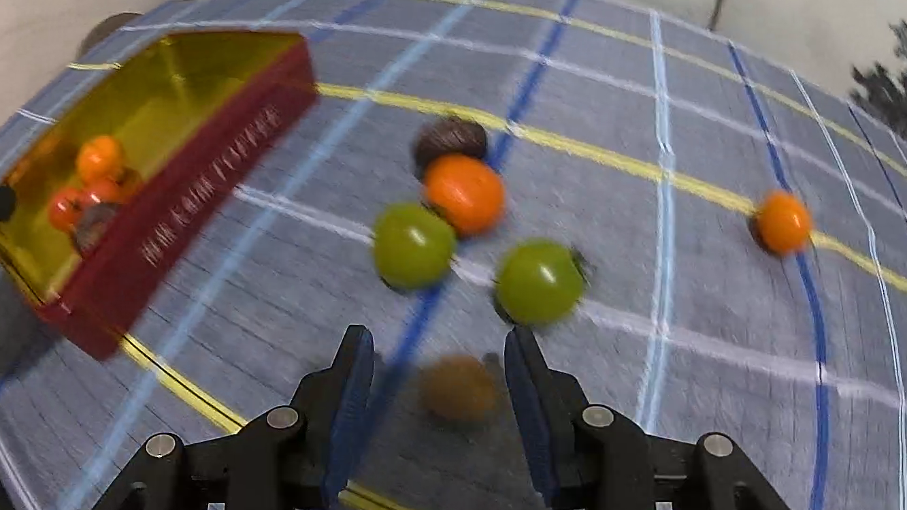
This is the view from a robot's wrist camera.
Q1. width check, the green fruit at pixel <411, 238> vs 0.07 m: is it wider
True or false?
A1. False

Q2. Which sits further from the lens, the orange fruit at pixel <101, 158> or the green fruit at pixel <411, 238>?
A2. The orange fruit is more distant.

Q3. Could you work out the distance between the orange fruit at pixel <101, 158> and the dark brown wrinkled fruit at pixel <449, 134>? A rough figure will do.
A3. Roughly 0.23 m in a straight line.

